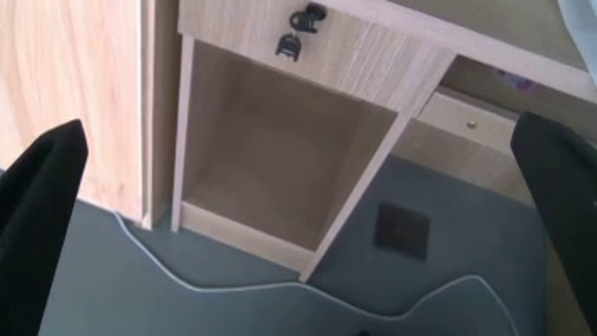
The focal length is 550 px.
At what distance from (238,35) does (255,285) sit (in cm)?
57.9

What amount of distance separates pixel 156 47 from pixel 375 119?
1.050 ft

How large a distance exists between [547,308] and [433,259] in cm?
23.0

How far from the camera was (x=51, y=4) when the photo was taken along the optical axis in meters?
0.591

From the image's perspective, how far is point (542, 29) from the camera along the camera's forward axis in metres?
0.526

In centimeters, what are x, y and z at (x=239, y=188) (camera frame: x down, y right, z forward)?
(3.7, -10.9, 98.9)

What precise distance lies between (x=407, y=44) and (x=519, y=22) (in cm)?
10.0

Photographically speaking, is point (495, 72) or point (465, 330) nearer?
point (495, 72)

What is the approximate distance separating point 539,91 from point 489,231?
62.9 centimetres

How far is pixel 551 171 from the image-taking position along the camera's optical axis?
12.6cm

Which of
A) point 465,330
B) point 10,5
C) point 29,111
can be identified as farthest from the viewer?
point 465,330

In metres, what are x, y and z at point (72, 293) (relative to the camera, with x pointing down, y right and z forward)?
(0.224, -0.404, 0.947)

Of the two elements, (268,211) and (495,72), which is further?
(268,211)

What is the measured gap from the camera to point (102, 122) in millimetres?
751

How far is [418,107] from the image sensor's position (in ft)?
1.992

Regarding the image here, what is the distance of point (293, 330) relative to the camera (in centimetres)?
100.4

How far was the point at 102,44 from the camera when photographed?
623 millimetres

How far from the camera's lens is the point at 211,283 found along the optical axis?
39.99 inches

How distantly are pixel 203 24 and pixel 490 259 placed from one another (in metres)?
0.841

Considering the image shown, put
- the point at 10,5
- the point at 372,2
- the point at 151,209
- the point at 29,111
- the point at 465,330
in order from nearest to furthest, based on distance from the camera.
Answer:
the point at 372,2
the point at 10,5
the point at 29,111
the point at 151,209
the point at 465,330

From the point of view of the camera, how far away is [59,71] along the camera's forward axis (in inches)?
26.82

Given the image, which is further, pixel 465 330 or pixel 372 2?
pixel 465 330

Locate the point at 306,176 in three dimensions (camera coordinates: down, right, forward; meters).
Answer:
(0.016, 0.012, 1.037)
